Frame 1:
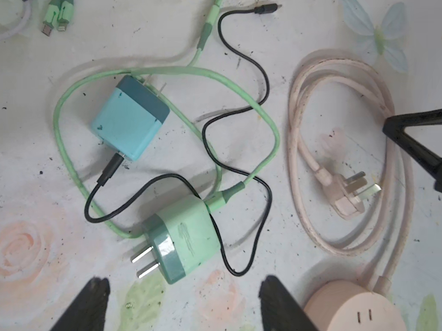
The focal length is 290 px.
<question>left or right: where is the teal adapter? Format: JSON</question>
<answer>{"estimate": "left"}</answer>
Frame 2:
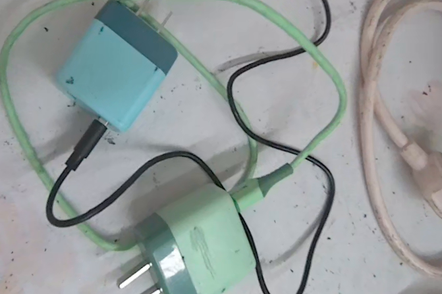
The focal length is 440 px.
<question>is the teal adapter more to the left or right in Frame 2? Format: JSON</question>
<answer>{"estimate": "left"}</answer>
